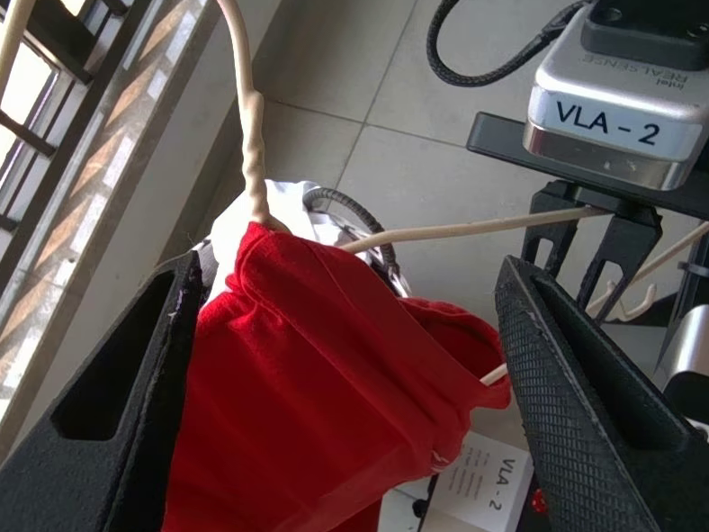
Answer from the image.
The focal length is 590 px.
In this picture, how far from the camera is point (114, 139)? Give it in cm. 93.9
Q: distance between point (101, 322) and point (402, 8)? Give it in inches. 34.5
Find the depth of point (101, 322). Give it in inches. 38.6
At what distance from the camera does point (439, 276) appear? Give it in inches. 42.1
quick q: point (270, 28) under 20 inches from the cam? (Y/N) N.
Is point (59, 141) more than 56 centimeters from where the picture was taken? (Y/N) Y.
